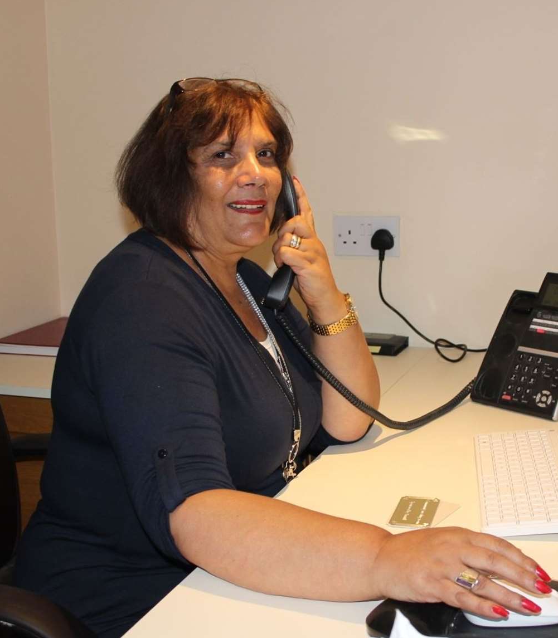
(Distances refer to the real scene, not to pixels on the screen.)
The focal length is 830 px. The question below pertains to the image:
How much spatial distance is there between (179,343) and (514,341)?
843mm

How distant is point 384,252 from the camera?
209cm

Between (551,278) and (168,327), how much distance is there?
0.95 meters

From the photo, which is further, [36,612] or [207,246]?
[207,246]

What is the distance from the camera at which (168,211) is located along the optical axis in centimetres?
132

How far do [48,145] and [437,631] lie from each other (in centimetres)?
188

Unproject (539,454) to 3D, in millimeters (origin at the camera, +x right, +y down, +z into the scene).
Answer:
(401, 209, 1273)

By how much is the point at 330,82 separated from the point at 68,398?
3.96 feet

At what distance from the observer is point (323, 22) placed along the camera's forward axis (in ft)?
6.68

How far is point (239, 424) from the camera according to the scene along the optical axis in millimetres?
1192

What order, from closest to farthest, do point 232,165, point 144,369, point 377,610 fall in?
point 377,610 → point 144,369 → point 232,165

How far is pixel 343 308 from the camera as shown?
1.50 m

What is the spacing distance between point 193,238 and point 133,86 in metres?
1.05

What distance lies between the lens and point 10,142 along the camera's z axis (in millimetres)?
2162

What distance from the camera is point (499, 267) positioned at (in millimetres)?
2005

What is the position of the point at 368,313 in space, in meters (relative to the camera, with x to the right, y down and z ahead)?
(0.23, -0.01, 2.16)

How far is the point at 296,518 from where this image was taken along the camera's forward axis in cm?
95

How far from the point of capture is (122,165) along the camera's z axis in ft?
4.62

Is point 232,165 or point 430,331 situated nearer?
point 232,165

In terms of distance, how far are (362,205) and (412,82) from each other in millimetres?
321

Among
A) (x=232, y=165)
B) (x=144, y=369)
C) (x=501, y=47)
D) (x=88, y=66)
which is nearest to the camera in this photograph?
(x=144, y=369)

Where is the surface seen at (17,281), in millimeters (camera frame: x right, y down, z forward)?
(-701, -102, 2221)

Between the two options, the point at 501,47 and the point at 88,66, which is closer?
the point at 501,47
